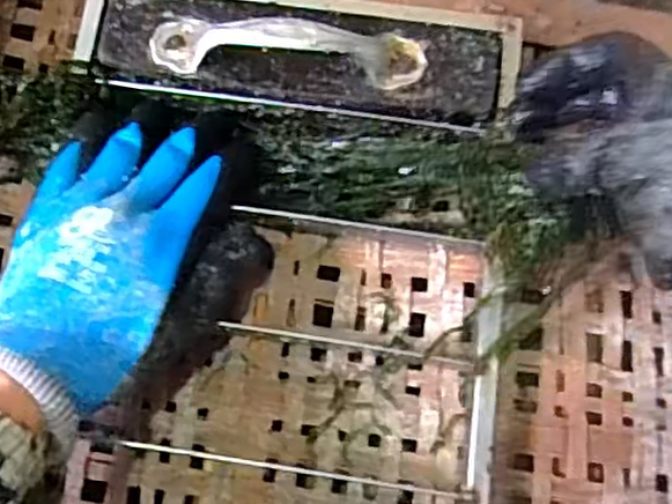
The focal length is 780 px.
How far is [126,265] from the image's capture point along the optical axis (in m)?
0.352

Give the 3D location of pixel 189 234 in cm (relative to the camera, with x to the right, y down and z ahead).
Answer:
(-7.0, -0.9, 36.8)

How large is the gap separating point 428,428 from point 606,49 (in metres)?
0.204

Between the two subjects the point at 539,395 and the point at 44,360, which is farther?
the point at 539,395

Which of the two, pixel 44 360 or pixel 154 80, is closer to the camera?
pixel 44 360

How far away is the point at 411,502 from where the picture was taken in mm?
397

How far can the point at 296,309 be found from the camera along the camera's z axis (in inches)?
16.68

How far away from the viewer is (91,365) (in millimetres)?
336

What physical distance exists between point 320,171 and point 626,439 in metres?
0.207

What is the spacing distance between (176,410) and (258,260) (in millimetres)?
92

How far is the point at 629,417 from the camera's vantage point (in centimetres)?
41.4

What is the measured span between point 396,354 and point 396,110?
0.429ft

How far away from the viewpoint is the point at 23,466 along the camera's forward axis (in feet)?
0.972

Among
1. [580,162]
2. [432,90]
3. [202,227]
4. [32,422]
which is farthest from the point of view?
[432,90]

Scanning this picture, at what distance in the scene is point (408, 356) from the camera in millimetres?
419

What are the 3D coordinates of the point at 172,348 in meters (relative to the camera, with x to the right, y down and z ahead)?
(-0.078, 0.046, 0.368)

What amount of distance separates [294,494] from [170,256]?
0.138 m

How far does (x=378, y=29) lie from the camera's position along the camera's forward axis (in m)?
0.428

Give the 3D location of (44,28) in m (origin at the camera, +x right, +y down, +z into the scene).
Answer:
(-0.171, -0.132, 0.444)

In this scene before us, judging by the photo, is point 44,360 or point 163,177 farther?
point 163,177

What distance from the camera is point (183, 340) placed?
373 mm

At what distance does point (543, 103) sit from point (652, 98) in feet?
0.227

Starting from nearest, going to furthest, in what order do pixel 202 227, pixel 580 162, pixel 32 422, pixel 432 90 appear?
pixel 32 422, pixel 580 162, pixel 202 227, pixel 432 90
